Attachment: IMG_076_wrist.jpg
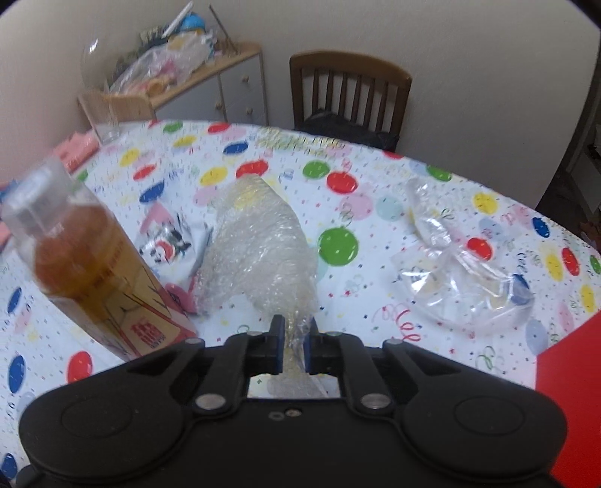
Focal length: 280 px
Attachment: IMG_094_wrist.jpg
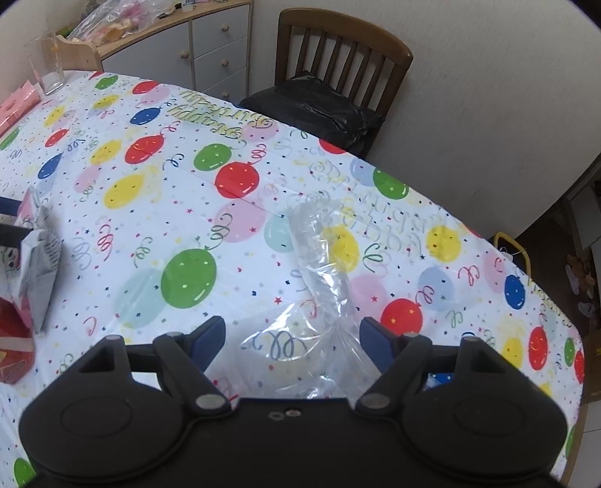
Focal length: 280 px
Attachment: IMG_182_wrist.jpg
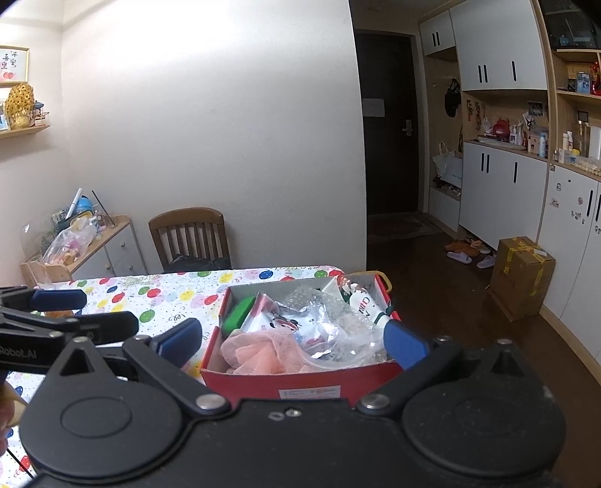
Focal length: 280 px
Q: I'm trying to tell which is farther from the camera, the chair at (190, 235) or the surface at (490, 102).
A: The surface at (490, 102)
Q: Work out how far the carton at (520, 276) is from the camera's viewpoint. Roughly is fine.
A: 125 cm
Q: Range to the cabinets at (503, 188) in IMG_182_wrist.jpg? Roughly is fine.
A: 159 cm
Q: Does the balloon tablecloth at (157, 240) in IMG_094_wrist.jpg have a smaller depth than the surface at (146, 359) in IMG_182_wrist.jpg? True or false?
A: False
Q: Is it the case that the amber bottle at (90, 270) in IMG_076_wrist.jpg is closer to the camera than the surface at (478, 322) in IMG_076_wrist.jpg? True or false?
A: True
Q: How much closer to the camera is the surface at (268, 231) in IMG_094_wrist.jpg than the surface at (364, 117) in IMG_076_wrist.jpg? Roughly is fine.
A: 69 cm
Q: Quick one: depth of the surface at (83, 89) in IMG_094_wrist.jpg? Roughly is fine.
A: 33 cm
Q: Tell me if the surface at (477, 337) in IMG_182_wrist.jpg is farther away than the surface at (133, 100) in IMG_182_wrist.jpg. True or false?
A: True
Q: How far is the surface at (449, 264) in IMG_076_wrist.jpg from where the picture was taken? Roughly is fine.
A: 27 cm
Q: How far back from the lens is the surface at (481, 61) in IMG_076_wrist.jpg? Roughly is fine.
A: 60 cm
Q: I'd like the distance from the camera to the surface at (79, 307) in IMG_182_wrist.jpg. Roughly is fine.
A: 20 cm
